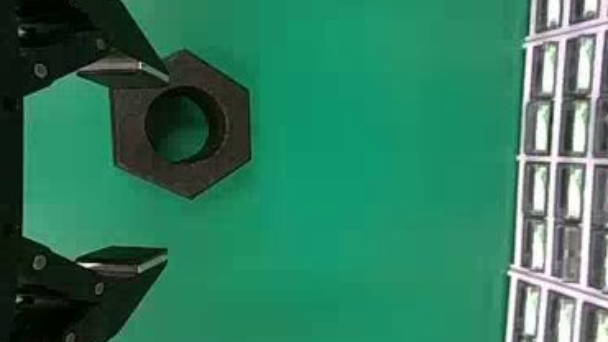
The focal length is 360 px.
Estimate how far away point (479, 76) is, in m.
0.46
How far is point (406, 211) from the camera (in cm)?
40.6
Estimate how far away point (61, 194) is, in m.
0.24
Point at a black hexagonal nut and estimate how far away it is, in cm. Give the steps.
Pixel: (201, 83)
Edges: (116, 164), (247, 89)
Span in the image = √((247 - 116)² + (164 - 89)²) = 151 px
True span ≈ 9.3 cm
Distance = focal length × true span / span in the image = 360 × 9.3 / 151 = 22.2 cm
